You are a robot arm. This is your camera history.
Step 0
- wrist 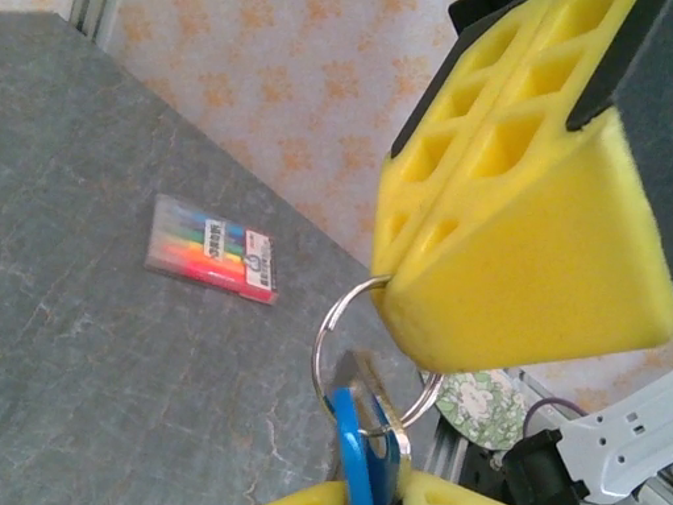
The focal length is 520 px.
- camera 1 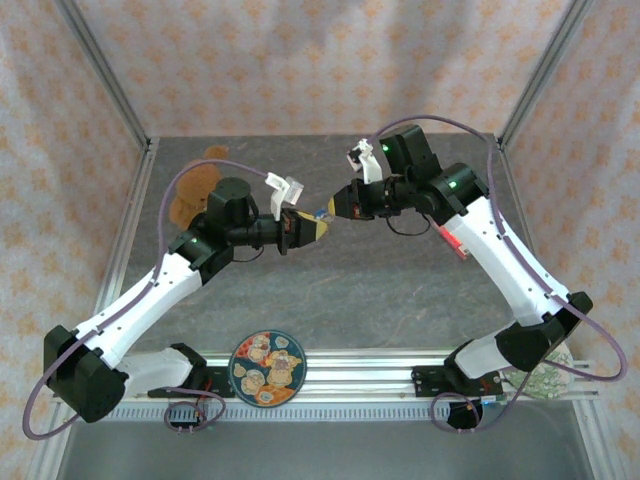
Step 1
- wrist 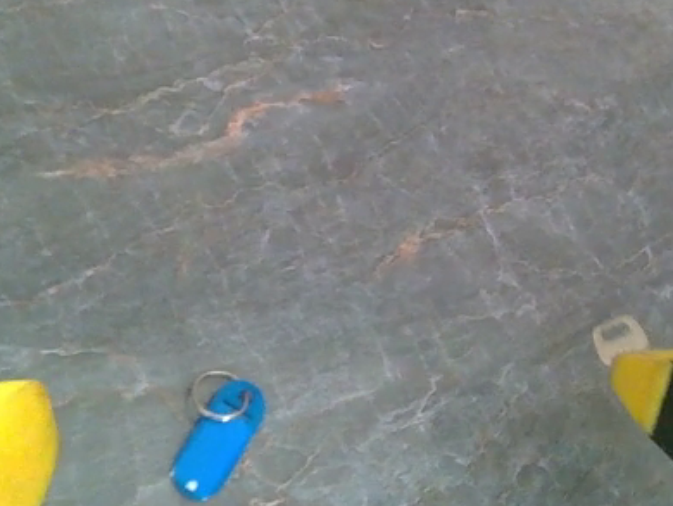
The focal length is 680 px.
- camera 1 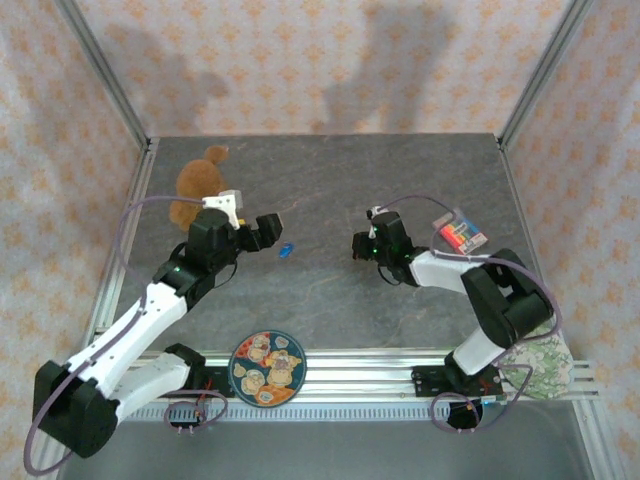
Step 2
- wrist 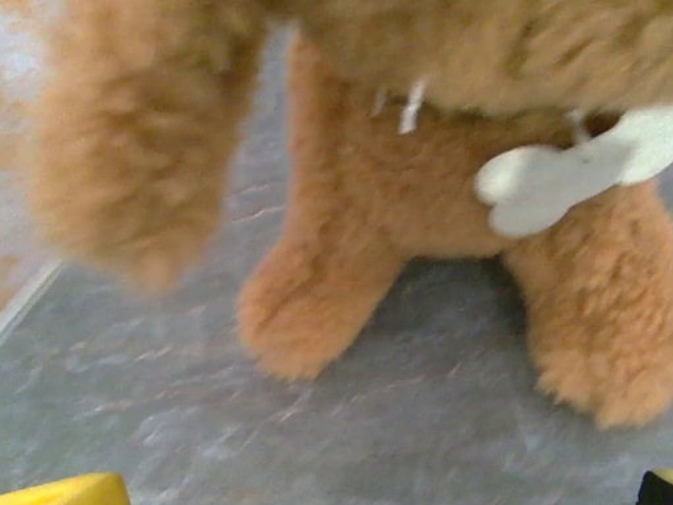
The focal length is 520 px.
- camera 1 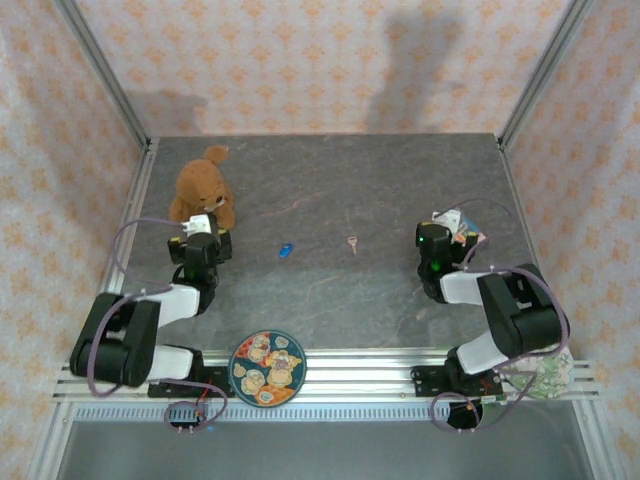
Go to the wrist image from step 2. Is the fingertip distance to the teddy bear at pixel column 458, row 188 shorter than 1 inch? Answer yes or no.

No

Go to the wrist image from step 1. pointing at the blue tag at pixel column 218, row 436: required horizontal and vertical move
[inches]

left: 3 and down: 6

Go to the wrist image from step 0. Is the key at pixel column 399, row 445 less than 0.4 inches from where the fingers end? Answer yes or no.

No

